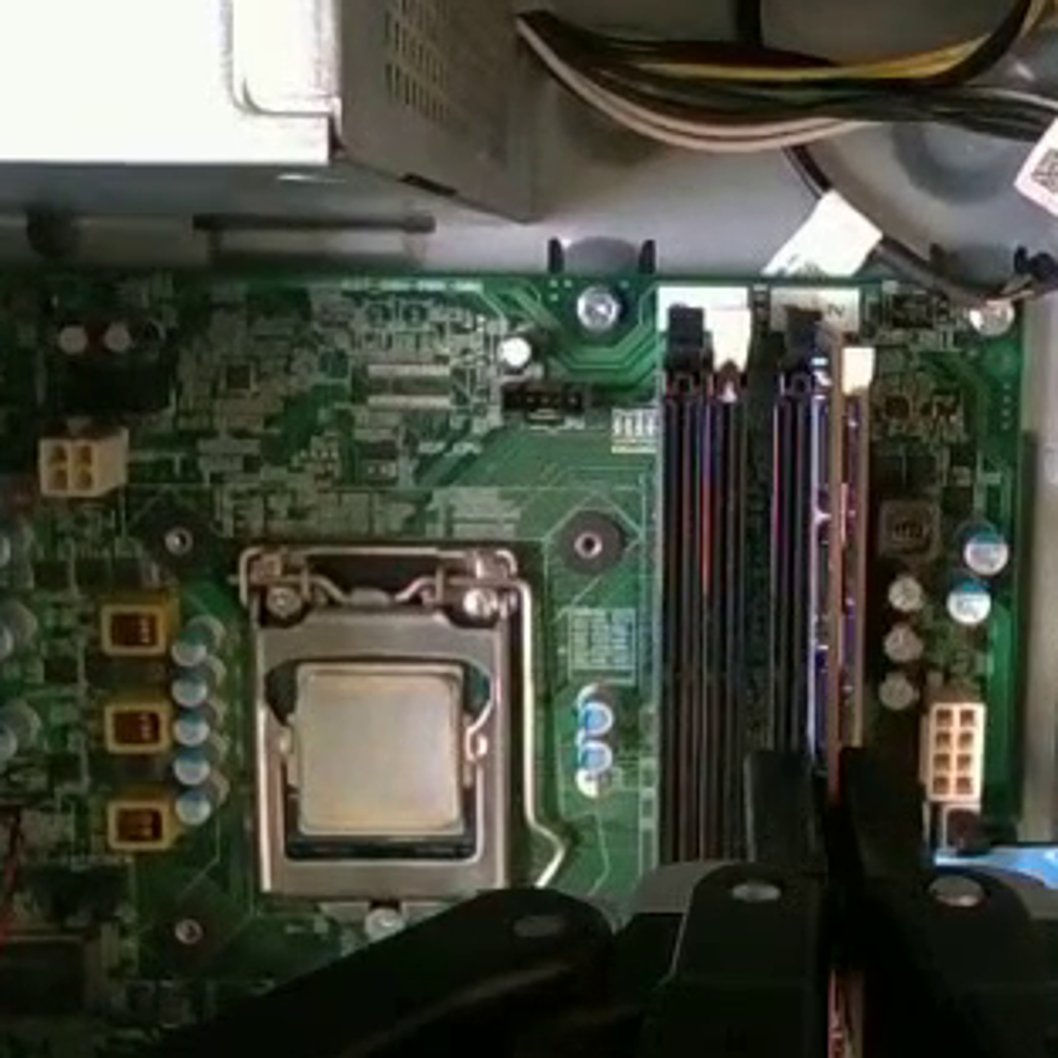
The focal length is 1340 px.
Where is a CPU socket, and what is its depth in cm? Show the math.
Position in the image: (393, 647)
Edges: (384, 550), (395, 902)
Apparent size = sqrt((395 - 384)^2 + (902 - 550)^2) = 352 px
Real size: about 6.7 cm
Distance = focal length * real size / apparent size = 1340 * 6.7 / 352 = 25.5 cm
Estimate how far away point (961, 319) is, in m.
0.248
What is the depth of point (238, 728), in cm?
24.4
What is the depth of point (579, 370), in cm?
24.4
